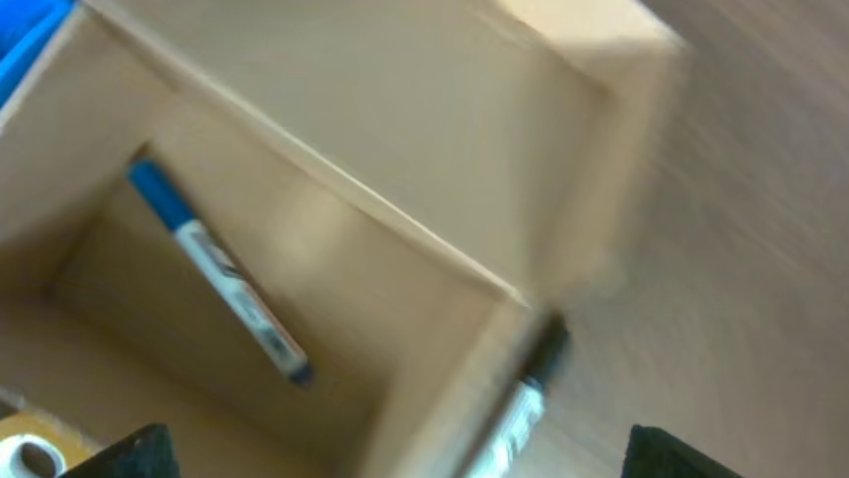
In the wrist camera image, the vertical offset of the tape roll seen at 23,453 from the gripper's pointing line is 0.13 m down.
With respect to the gripper tips, the lateral displacement of the tape roll seen at 23,453 is 0.20 m left.
In the pointing direction, the distance still to close between the jaws and the tape roll seen at 23,453 is 0.13 m.
